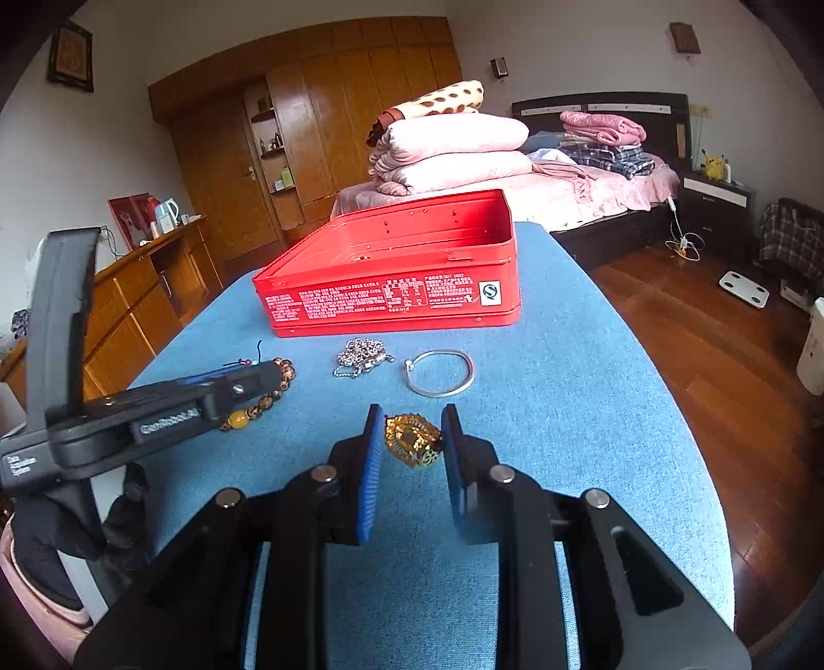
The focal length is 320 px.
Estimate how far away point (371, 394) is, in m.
0.212
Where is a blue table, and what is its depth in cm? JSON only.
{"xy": [567, 387], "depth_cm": 17.7}
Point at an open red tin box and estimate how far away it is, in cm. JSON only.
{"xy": [397, 294], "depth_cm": 25.0}
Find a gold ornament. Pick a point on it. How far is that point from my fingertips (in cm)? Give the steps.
Where the fingertips would meet: at (415, 425), depth ≈ 12.9 cm
Gold ornament: at (412, 441), depth ≈ 11.1 cm
Forward = object depth − fingertip depth = 11.1 − 12.9 = -1.8 cm
Right of the fingertips ≈ -0.1 cm
Down from the fingertips ≈ 0.1 cm
Straight-line distance = √(forward² + right² + down²) = √((-1.8)² + (-0.1)² + 0.1²) = 1.8 cm
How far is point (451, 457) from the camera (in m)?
0.090
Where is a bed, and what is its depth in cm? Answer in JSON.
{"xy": [562, 187], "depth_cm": 108.6}
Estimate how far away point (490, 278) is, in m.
0.225
